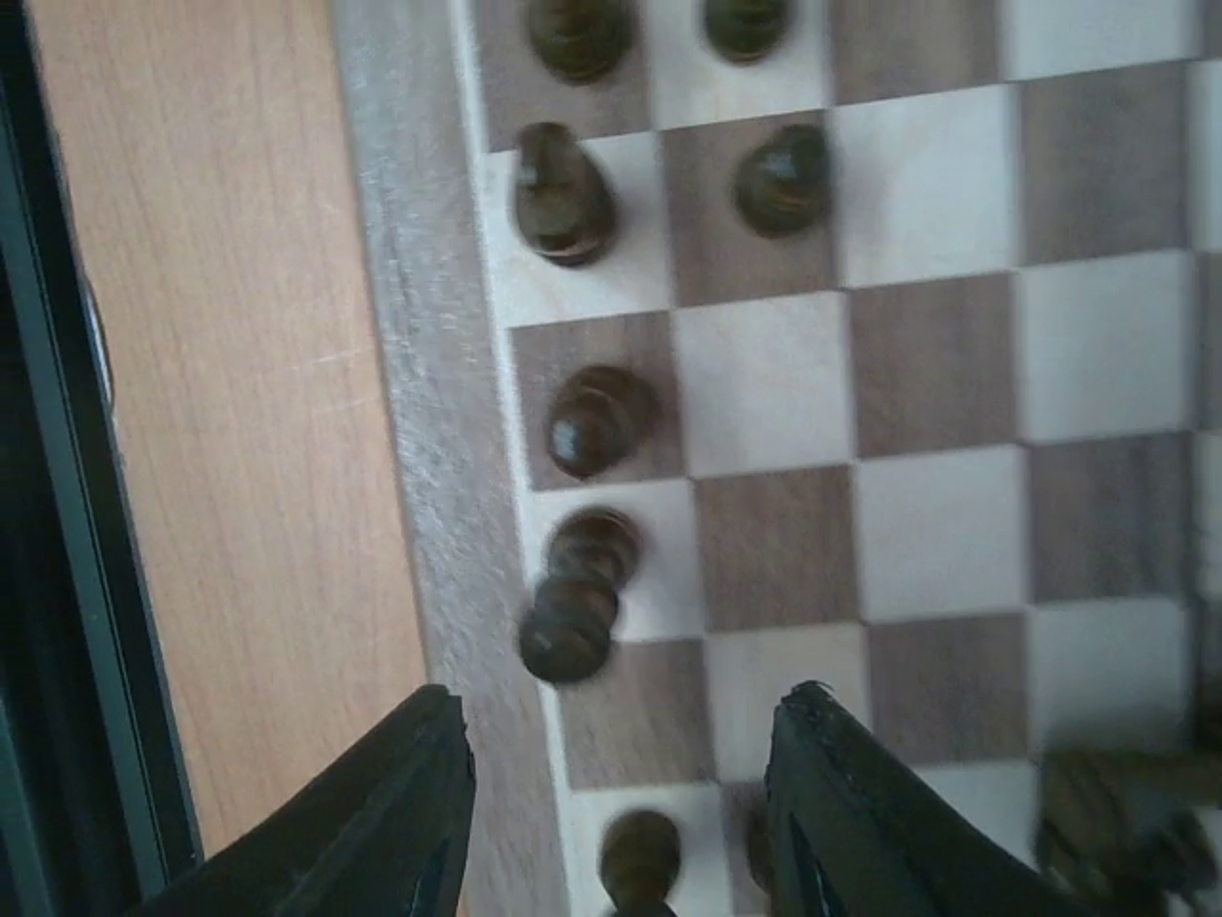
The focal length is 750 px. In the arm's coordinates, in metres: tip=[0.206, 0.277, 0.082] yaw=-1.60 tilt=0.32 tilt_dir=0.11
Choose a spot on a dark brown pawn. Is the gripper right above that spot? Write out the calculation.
Dark brown pawn: pixel (579, 37)
Going straight down, the gripper lands at: (632, 603)
Gap right in the image ~ -0.009 m
Gap up in the image ~ 0.097 m
Image right, in the arm's axes = (cos(yaw), sin(yaw)) = (cos(-1.60), sin(-1.60)) = (-0.029, -1.000)
Image up, in the arm's axes = (-sin(yaw), cos(yaw)) = (1.000, -0.029)
Move = gap right * image right + gap up * image up = -0.009 * (-0.029, -1.000) + 0.097 * (1.000, -0.029) = (0.097, 0.006) m
Goal = tip + move = (0.206, 0.277) + (0.097, 0.006) = (0.303, 0.283) m
Length of the move = sqrt(0.097**2 + 0.006**2) = 0.097 m
Lined up (within 0.02 m)? 0.097 >= 0.02, so no
